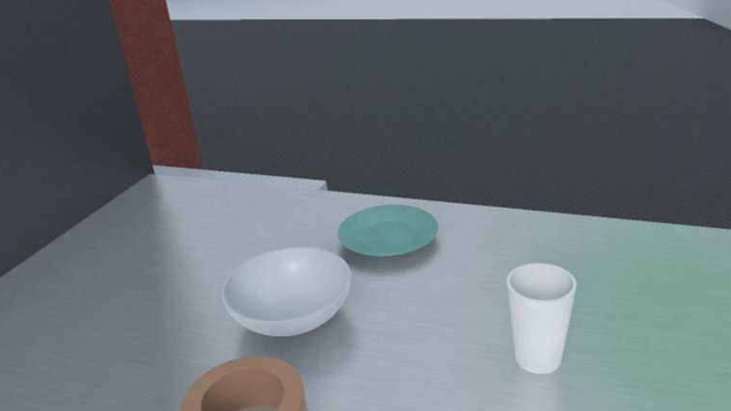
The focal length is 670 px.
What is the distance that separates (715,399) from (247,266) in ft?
1.707

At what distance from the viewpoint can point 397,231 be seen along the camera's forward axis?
0.936 m

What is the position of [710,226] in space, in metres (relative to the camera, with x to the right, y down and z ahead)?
(1.154, 0.071, 2.221)

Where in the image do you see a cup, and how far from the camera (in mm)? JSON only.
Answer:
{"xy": [539, 316], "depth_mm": 629}

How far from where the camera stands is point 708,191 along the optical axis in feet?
7.977

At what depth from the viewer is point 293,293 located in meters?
0.824

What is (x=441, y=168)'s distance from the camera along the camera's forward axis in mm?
2806

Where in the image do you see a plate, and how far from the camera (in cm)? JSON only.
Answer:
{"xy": [387, 230], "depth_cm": 94.0}

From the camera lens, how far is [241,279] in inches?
31.85

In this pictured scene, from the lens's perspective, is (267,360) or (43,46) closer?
(267,360)

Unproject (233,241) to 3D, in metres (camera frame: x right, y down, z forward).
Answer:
(-0.190, 0.052, 0.959)

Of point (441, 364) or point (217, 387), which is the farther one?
point (441, 364)

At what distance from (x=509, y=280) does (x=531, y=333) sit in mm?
55

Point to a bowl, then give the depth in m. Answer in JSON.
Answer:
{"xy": [286, 290], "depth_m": 0.828}

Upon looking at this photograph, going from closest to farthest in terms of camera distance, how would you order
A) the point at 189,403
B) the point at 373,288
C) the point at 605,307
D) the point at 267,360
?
the point at 189,403 < the point at 267,360 < the point at 605,307 < the point at 373,288

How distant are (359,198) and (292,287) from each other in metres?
0.253

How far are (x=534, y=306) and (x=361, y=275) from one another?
0.926 ft

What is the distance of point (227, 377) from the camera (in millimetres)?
643

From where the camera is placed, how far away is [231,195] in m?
1.092

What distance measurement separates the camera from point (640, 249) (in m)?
0.849
